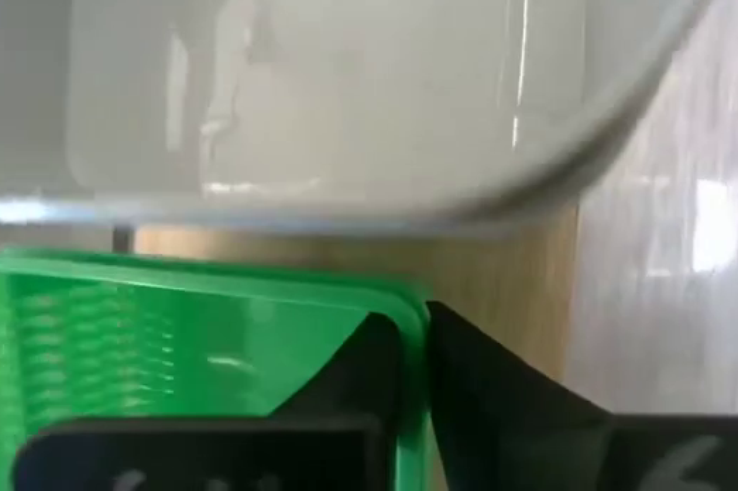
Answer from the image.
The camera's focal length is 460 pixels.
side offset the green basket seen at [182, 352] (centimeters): 9 left
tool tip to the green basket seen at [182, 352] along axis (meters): 0.08
